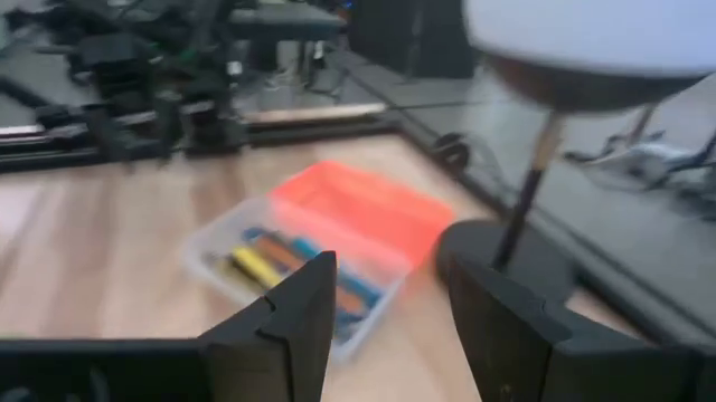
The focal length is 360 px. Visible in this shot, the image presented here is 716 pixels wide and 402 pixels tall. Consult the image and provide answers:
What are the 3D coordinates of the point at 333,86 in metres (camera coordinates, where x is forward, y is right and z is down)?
(3.501, -0.242, -1.125)

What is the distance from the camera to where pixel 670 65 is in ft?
0.721

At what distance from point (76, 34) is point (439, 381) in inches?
20.41

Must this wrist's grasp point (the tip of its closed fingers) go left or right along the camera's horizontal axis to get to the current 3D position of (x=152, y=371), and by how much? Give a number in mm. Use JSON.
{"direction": "left", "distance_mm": 31}

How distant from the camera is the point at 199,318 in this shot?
1.131 ft

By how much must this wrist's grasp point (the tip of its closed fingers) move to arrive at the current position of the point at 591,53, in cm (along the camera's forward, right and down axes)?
(11.9, 13.6, -11.4)

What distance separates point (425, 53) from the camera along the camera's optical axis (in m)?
3.943

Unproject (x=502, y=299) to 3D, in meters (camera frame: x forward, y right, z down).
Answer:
(0.075, 0.029, 0.020)

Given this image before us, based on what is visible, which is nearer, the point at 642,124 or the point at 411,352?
the point at 411,352

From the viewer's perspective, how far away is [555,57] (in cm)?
23.6

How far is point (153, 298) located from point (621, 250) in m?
2.387

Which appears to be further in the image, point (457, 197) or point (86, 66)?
point (457, 197)

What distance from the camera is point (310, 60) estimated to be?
136.36 inches

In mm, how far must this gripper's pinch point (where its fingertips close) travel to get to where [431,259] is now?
349

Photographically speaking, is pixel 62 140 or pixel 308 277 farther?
pixel 62 140

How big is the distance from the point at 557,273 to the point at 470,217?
151mm

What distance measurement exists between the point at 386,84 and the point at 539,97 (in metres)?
3.964

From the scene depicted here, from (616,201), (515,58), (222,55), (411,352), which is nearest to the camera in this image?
(515,58)

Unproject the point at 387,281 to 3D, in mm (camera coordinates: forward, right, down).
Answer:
(399, 31, 86)

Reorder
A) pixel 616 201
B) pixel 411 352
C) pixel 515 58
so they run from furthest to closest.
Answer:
pixel 616 201 → pixel 411 352 → pixel 515 58

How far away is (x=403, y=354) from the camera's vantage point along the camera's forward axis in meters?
0.334

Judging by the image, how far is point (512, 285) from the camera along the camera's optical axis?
82 millimetres

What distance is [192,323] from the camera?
0.341 m

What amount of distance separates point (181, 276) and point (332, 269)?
0.351 m

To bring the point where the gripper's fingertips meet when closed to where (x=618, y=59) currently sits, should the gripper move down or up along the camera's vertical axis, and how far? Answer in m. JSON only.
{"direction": "up", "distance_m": 0.108}

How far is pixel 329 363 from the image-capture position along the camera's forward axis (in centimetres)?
32.0

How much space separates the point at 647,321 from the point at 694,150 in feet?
11.533
